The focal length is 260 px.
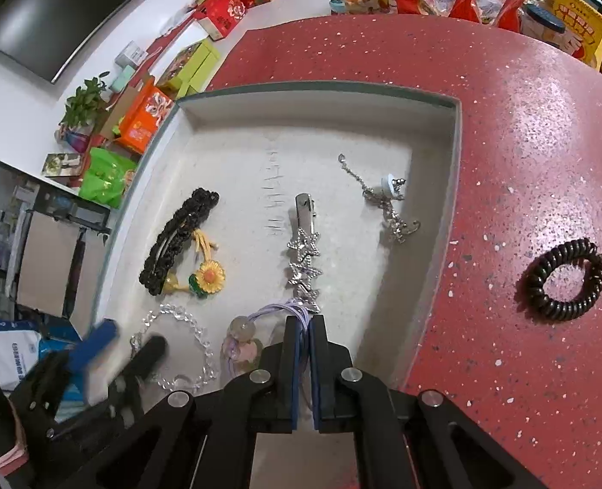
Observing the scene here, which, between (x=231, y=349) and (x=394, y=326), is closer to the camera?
(x=394, y=326)

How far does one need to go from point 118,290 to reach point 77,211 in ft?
4.05

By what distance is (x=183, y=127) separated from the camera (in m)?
0.19

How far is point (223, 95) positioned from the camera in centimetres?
16.4

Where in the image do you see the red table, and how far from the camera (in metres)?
[501,136], 0.119 metres

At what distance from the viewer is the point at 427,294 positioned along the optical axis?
0.11 meters

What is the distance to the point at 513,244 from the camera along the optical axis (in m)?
0.10

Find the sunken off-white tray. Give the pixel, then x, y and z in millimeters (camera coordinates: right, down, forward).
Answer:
[240,107], at (-44, -101, 171)

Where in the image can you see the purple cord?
[283, 310]

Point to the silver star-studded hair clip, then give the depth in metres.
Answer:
[304,260], 0.136 metres

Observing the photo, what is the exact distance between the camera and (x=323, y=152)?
0.15 meters

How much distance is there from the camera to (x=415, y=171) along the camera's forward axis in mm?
130

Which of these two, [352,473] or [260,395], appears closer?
[260,395]

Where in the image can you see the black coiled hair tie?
[568, 280]

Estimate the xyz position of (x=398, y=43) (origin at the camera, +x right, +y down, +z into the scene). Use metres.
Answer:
(0.082, -0.172, 0.164)

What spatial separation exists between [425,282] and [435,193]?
0.05 meters

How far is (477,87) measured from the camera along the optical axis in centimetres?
13.2

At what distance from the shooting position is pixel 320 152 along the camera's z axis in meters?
0.15

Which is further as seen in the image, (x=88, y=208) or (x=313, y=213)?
(x=88, y=208)

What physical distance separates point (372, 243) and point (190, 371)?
0.14 meters

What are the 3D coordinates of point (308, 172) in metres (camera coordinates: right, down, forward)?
(0.004, -0.043, 0.152)

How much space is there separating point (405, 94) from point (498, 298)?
0.12 meters
